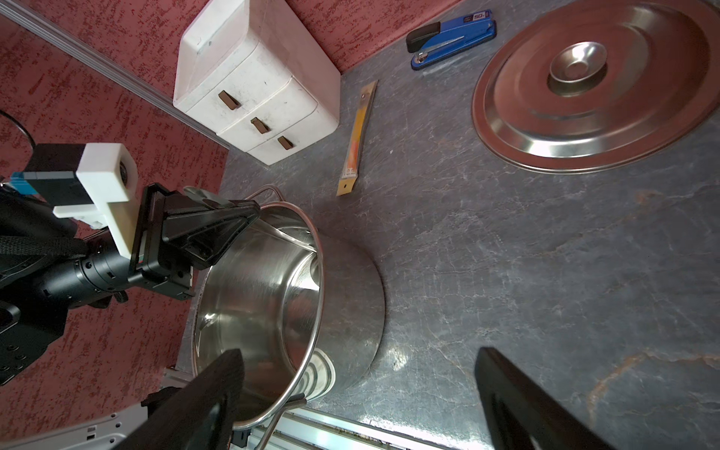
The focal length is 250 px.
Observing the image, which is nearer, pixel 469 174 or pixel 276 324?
pixel 469 174

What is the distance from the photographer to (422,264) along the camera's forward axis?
15.40 inches

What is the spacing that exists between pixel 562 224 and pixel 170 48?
0.932 meters

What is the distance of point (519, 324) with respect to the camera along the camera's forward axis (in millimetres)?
303

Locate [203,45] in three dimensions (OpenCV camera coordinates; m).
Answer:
(-0.363, -0.391, 0.600)

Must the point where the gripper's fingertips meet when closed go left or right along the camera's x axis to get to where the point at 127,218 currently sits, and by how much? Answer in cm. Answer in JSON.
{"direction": "left", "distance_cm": 19.2}

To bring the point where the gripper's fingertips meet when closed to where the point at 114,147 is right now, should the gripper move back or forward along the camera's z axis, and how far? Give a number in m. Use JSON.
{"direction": "forward", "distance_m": 0.082}

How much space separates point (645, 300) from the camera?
253 millimetres

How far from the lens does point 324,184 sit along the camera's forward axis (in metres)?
0.573

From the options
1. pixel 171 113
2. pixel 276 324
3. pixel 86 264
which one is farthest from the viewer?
pixel 171 113

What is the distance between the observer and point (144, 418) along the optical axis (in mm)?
399

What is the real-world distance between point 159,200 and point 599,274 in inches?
18.24

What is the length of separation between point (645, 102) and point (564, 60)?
0.342 feet

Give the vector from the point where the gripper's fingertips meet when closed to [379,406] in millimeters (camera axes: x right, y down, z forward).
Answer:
(34, 199, 269)

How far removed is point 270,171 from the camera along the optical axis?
2.360 feet

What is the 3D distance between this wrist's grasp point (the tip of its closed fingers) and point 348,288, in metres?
0.225

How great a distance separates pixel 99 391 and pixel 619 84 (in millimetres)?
1116

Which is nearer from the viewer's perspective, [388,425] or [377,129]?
[388,425]

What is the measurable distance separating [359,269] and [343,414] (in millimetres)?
218

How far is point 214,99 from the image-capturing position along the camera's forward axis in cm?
52.5

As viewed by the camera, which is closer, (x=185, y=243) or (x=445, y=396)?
(x=185, y=243)

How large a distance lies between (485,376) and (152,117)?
3.391ft

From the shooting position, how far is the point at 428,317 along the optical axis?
14.31 inches

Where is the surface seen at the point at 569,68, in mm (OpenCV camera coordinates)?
(284, -189, 334)

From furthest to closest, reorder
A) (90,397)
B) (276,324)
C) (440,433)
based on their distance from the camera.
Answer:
(90,397) → (276,324) → (440,433)

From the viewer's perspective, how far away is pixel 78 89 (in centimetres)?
65.3

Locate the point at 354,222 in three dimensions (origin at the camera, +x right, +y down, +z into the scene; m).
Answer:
(-0.003, 0.001, 0.492)
